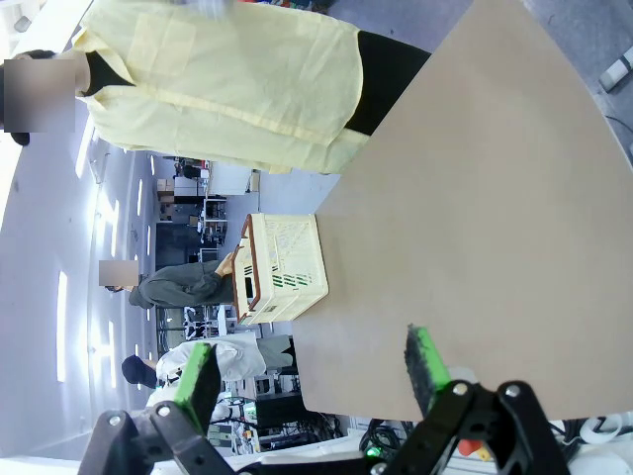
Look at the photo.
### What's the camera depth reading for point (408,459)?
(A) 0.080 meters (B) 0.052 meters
A

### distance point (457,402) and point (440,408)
0.006 meters

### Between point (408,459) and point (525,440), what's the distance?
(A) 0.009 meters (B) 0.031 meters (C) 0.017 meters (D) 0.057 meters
B

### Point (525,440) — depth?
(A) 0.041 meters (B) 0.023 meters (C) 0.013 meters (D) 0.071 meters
D

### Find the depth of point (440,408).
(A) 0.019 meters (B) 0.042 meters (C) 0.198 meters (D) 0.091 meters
D

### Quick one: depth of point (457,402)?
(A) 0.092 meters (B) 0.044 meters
A

